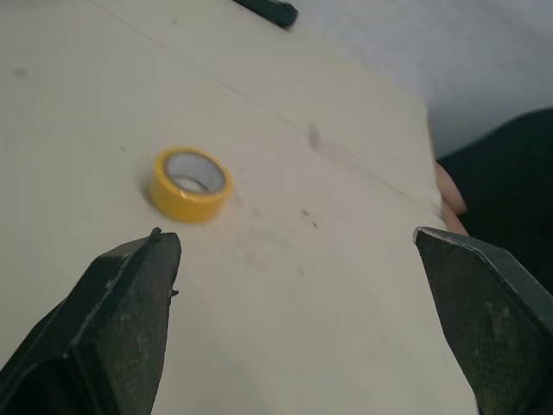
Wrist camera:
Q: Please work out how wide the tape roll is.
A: 1.7 inches
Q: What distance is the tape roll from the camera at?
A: 8.0 inches
